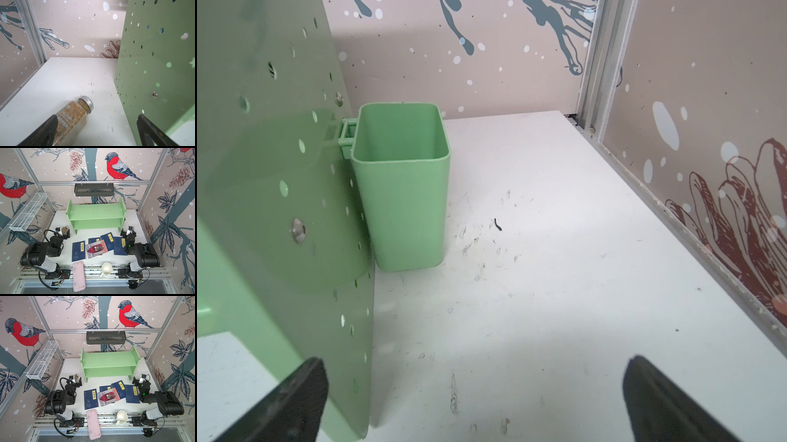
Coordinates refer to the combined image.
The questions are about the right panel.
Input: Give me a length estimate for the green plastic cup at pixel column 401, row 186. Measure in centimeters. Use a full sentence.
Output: In real life, the green plastic cup at pixel column 401, row 186 is about 12.7 centimeters long.
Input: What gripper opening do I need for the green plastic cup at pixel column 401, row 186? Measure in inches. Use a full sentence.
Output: The breadth of the green plastic cup at pixel column 401, row 186 is about 2.2 inches.
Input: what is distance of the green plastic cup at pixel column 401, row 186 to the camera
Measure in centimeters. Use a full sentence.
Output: From where the picture was taken, the green plastic cup at pixel column 401, row 186 is about 18.8 centimeters away.
